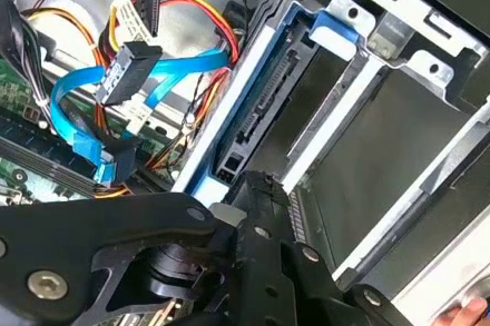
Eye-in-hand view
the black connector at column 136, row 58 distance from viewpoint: 14 cm
